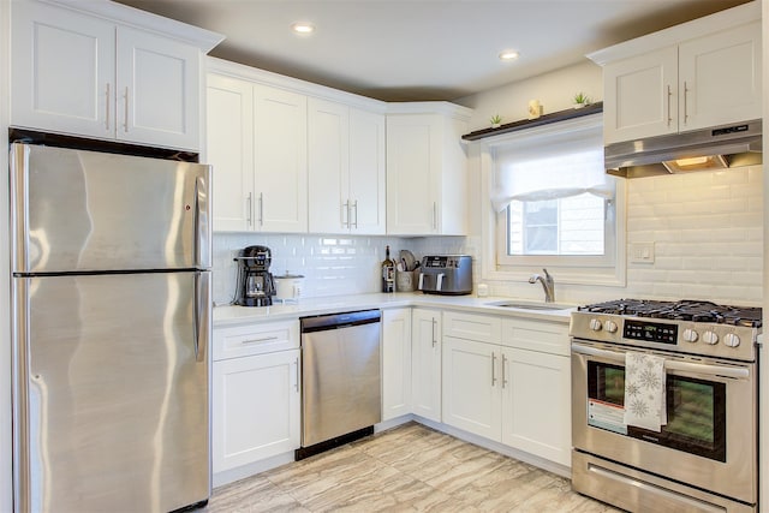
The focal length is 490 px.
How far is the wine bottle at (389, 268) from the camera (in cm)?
399.4
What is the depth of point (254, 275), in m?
3.148
